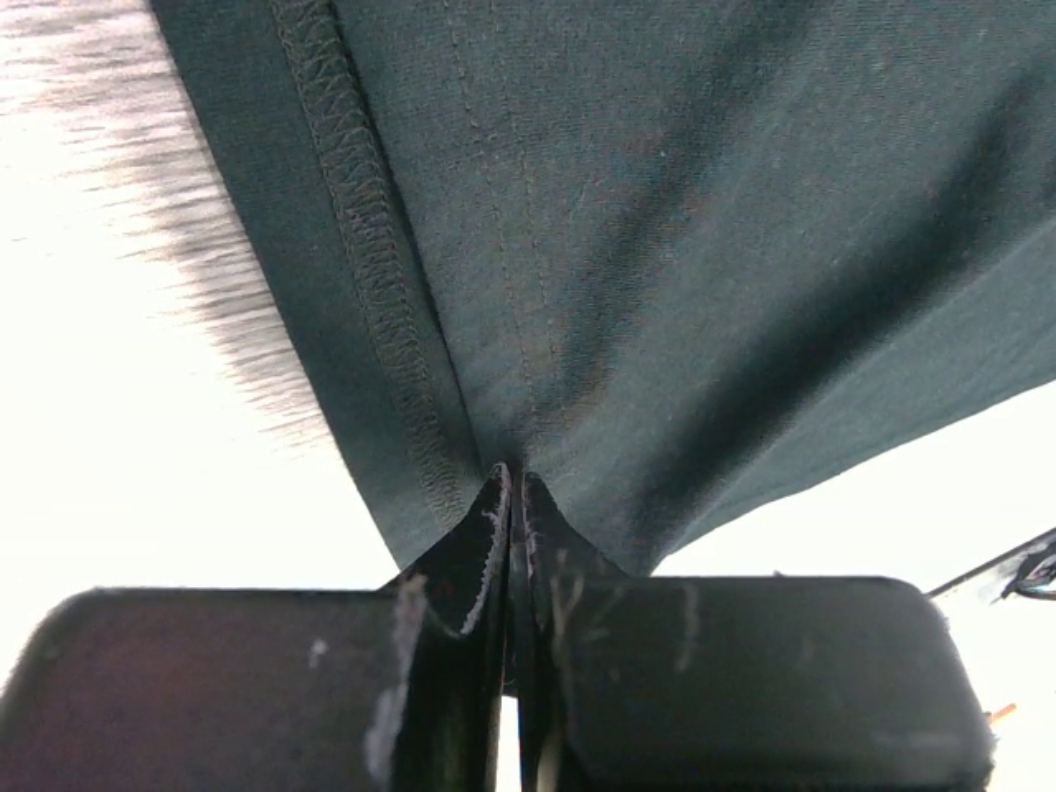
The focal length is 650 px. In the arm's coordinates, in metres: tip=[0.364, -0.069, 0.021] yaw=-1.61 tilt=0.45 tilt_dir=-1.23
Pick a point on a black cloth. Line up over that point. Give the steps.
Black cloth: pixel (680, 256)
Where the gripper would land: (505, 462)
Offset right in the image ~ 0.037 m
Offset up in the image ~ 0.048 m
Image right, in the arm's axes = (cos(yaw), sin(yaw)) = (cos(-1.61), sin(-1.61)) = (-0.039, -0.999)
Image up, in the arm's axes = (-sin(yaw), cos(yaw)) = (0.999, -0.039)
Move = offset right * image right + offset up * image up = 0.037 * (-0.039, -0.999) + 0.048 * (0.999, -0.039) = (0.047, -0.039) m
New position = tip + move = (0.364, -0.069) + (0.047, -0.039) = (0.411, -0.108) m
Length of the move = sqrt(0.047**2 + (-0.039)**2) = 0.061 m
Already lined up (within 0.02 m)? 0.061 >= 0.02, so no
